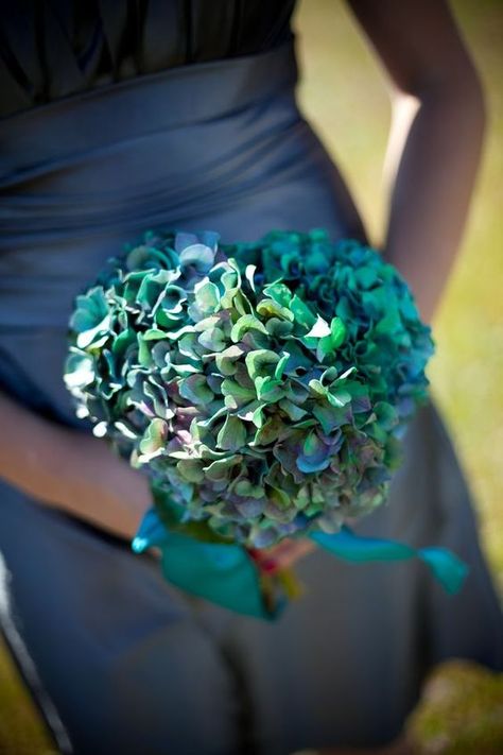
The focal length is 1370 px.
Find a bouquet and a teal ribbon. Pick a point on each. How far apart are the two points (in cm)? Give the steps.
Bouquet: at (253, 398), depth ≈ 69.5 cm
Teal ribbon: at (243, 576), depth ≈ 84.1 cm
Gap in the image plane ≈ 11.1 cm
Depth gap = 84.1 − 69.5 = 14.6 cm
Straight-line distance = √(gap in the image plane² + depth gap²) = √(11.1² + 14.6²) = 18.3 cm
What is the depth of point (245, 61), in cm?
81.8
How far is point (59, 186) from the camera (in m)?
0.812
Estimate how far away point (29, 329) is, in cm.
83.8
